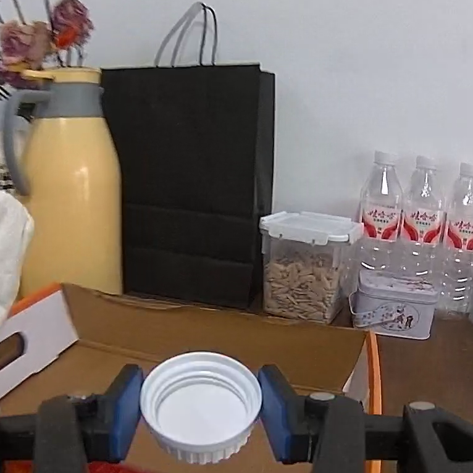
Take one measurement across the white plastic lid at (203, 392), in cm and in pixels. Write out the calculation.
Actual span ≈ 3.4 cm
Endpoints: (174, 457), (222, 354)
Apparent span = √((222 - 174)² + (457 - 354)²) = 114 px
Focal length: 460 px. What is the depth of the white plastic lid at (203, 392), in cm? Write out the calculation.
Distance from the camera = focal length · actual span / apparent span = 460 · 3.4 / 114 = 13.7 cm
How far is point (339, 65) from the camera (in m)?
0.602
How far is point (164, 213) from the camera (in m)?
0.637
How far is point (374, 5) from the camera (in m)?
0.558
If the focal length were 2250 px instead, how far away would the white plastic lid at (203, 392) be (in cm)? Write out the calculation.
Distance from the camera = focal length · actual span / apparent span = 2250 · 3.4 / 114 = 67.1 cm
